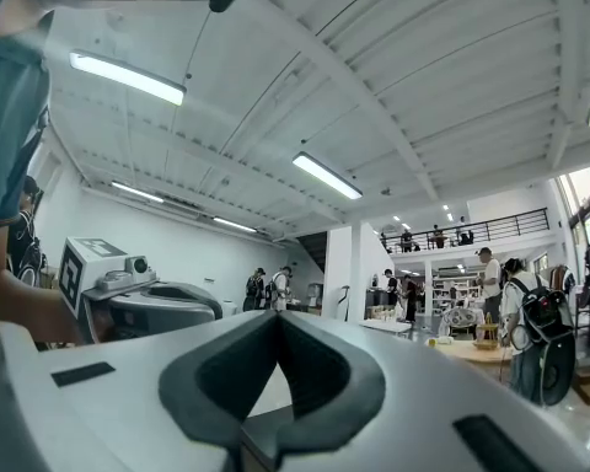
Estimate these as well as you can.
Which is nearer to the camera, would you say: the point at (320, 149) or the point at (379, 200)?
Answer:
The point at (320, 149).
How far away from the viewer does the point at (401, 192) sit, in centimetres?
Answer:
~288 centimeters.
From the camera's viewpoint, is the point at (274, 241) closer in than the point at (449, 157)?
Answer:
No.
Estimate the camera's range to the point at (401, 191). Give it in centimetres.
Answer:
~286 centimeters.
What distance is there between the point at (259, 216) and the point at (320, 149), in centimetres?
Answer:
~264 centimeters.
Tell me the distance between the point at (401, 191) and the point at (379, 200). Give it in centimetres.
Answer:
~50 centimeters.
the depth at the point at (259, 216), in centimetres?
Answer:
~444 centimeters.
